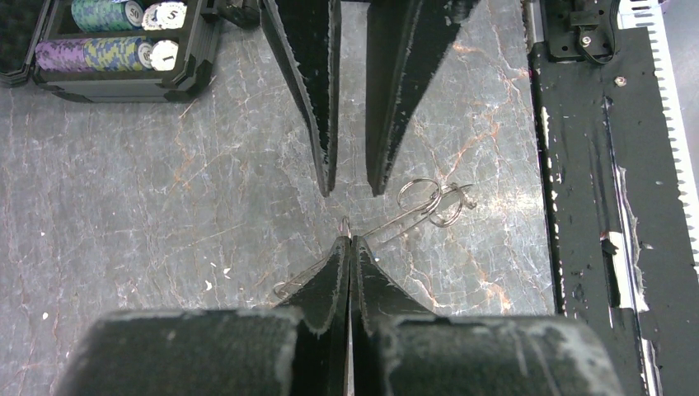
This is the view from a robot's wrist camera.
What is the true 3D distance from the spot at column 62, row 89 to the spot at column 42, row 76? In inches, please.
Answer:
0.9 in.
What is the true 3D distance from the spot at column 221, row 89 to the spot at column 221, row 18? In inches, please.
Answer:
3.3 in.
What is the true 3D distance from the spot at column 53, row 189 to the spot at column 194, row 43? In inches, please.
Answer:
10.3 in.
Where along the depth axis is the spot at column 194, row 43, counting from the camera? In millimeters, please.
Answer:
393 mm.
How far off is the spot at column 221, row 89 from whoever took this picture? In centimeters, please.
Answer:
43.8 cm.
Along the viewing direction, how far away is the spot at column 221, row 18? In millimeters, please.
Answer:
431 mm.
